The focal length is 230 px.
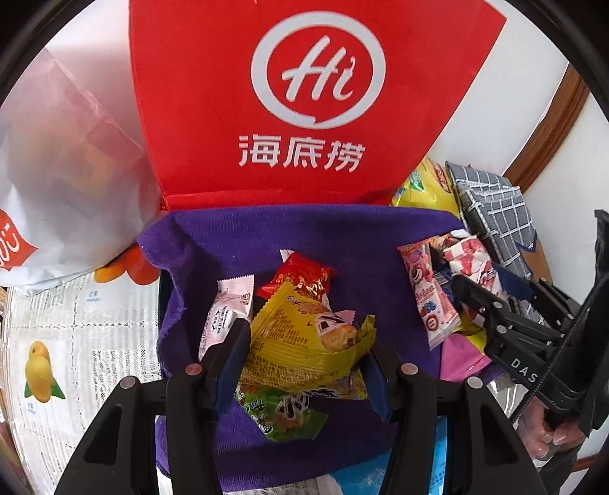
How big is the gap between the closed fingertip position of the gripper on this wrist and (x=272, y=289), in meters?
0.038

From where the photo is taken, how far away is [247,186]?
17.8 centimetres

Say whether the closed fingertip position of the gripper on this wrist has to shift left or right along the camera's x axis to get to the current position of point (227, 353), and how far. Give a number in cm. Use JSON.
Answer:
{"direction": "left", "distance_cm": 2.8}

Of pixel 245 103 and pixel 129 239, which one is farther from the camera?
pixel 129 239

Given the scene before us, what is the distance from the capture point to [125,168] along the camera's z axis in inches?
5.53

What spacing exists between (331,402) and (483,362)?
0.167 m

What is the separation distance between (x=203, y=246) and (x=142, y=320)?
8.5cm

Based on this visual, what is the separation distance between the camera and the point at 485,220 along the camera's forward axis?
227 millimetres

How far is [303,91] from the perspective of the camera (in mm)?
115

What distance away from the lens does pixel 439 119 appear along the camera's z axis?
13.5cm

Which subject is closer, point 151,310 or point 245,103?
point 245,103

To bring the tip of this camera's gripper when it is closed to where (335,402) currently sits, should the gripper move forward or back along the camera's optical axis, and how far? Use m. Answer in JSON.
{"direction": "forward", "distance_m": 0.026}

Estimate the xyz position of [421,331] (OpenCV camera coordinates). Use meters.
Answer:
(0.118, 0.066, 0.200)

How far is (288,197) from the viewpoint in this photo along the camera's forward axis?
0.196 m

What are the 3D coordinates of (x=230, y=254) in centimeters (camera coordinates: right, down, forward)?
(-6.1, -0.9, 19.9)

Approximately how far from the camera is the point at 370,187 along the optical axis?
0.200 meters

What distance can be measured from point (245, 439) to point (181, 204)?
0.191 metres

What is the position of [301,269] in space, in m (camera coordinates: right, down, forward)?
(0.000, 0.004, 0.173)

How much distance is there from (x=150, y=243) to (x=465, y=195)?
1.166 ft

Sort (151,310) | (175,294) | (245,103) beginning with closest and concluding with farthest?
(245,103) < (175,294) < (151,310)

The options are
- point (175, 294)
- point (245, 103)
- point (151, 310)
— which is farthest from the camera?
point (151, 310)

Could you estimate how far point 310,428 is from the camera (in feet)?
0.377

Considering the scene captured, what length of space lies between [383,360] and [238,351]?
59 mm

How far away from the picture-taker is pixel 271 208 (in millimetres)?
195

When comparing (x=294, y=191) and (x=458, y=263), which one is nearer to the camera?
(x=458, y=263)

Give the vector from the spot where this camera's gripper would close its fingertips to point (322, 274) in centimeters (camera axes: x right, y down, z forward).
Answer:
(1.7, -2.7, 4.6)

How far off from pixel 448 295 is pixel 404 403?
0.159m
